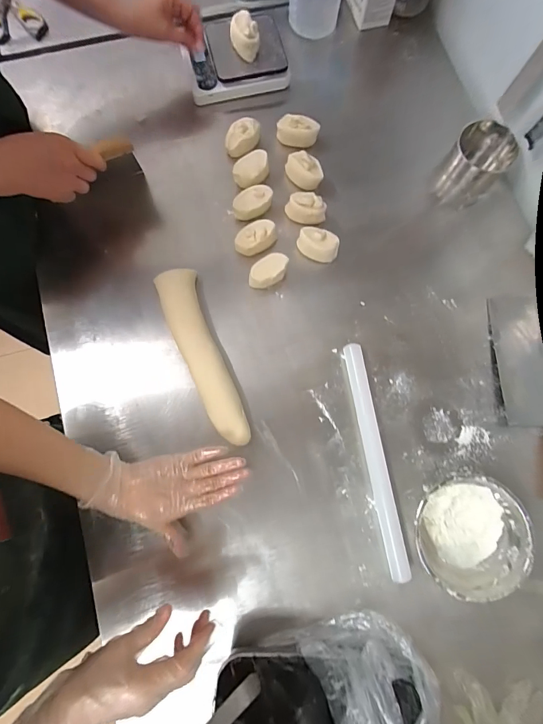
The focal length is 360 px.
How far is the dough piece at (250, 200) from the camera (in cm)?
56.9
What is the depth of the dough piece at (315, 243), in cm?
56.4
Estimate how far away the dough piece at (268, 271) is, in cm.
55.2
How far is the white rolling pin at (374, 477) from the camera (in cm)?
51.2
